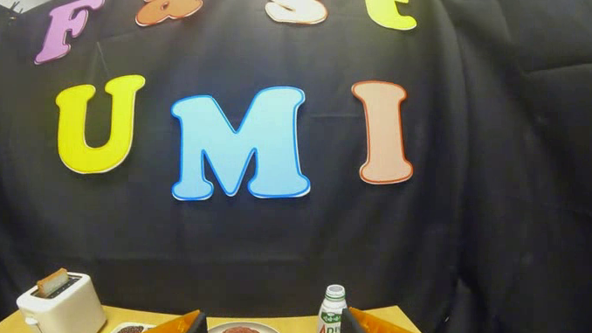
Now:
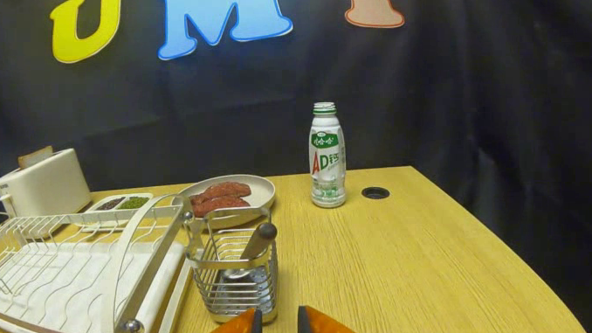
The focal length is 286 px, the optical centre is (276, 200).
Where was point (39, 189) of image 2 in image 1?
[66, 320]
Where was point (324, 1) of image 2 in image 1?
[342, 151]
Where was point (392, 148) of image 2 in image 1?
[382, 291]
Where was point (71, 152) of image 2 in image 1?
[87, 280]
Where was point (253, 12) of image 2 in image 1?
[273, 164]
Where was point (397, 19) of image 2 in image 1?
[407, 171]
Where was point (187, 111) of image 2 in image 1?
[200, 253]
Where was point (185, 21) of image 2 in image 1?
[202, 159]
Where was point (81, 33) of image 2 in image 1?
[90, 139]
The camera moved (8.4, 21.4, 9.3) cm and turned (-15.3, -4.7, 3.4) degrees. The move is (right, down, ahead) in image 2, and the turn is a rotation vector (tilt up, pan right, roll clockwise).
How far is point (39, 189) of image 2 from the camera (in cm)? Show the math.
In image 1: (66, 320)
Lens distortion: too large to triangulate
Depth: about 42.5 cm
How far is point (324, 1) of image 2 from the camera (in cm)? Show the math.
In image 1: (342, 151)
Lens distortion: too large to triangulate
Depth: about 49.5 cm
